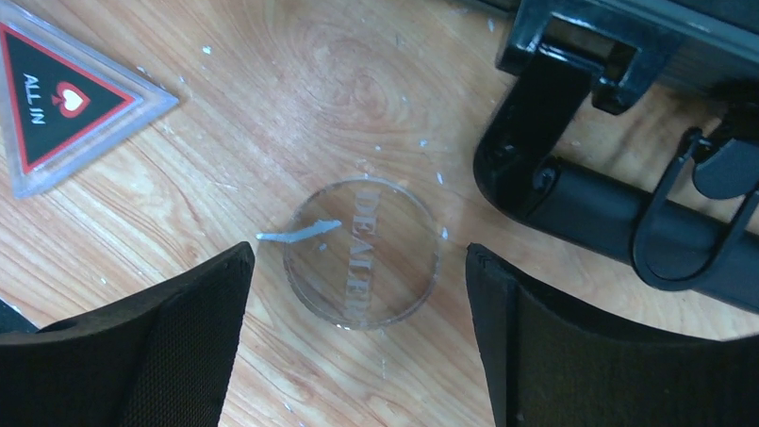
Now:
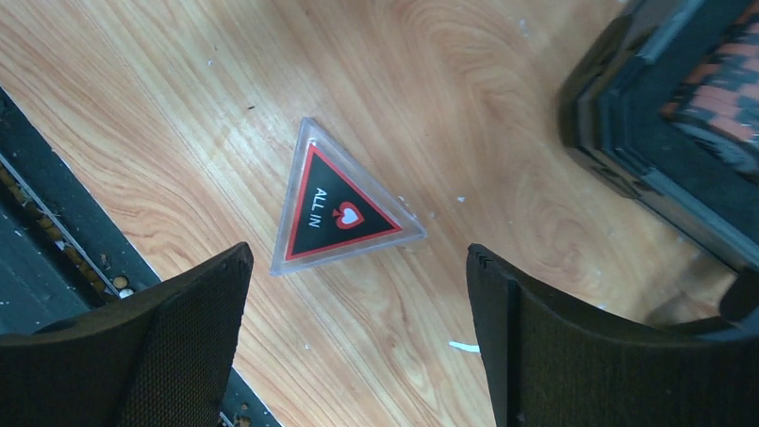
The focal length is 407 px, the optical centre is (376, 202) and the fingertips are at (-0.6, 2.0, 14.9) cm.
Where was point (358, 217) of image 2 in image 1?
[82, 98]
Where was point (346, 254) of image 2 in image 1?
[91, 148]
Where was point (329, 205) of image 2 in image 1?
[45, 93]
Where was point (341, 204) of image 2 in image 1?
[57, 86]
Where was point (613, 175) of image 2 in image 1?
out of view
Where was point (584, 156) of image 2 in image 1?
out of view
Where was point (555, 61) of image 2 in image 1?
out of view
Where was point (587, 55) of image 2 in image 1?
out of view
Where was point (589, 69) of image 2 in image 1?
out of view
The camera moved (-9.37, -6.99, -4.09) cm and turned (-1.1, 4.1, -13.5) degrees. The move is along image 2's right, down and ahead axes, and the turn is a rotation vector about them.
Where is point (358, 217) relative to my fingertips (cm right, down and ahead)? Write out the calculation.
Same point in image 1: (82, 98)
Lens distortion: small
With the camera's turn undone = (82, 98) rotated by (1.1, -4.1, 13.5) degrees = (69, 10)
Parallax in x = 69 - 358 = -289 px
Pixels from centre = 69 - 376 = -307 px
Depth = (focal length * move right - pixels from centre * move ahead) / parallax = (407 * (-9.37) - (-307) * (-4.09)) / (-289) = (-3813.59 - 1255.63) / (-289) = -5069.22 / (-289) = 17.5 cm
Right of the camera = (x - centre x) * depth / focal length = (358 - 376) * 17.5 / 407 = -0.8 cm
Down from the camera = (y - centre y) * depth / focal length = (217 - 202) * 17.5 / 407 = 0.6 cm
From the fingertips = (right, down, depth) - fingertips = (-0.8, 0.6, 17.5) - (-0.6, 2.0, 14.9) = (-0.2, -1.4, 2.6) cm
Between the fingers? no
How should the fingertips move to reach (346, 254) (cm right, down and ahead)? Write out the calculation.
Same point in image 1: (91, 148)
Lens distortion: small
With the camera's turn undone = (91, 148) rotated by (1.1, -4.1, 13.5) degrees = (67, 64)
Parallax in x = 67 - 346 = -279 px
Pixels from centre = 67 - 376 = -309 px
Depth = (focal length * move right - pixels from centre * move ahead) / parallax = (407 * (-9.37) - (-309) * (-4.09)) / (-279) = (-3813.59 - 1263.81) / (-279) = -5077.4 / (-279) = 18.2 cm
Right of the camera = (x - centre x) * depth / focal length = (346 - 376) * 18.2 / 407 = -1.3 cm
Down from the camera = (y - centre y) * depth / focal length = (254 - 202) * 18.2 / 407 = 2.3 cm
From the fingertips = (right, down, depth) - fingertips = (-1.3, 2.3, 18.2) - (-0.6, 2.0, 14.9) = (-0.7, 0.3, 3.3) cm
Between the fingers? no
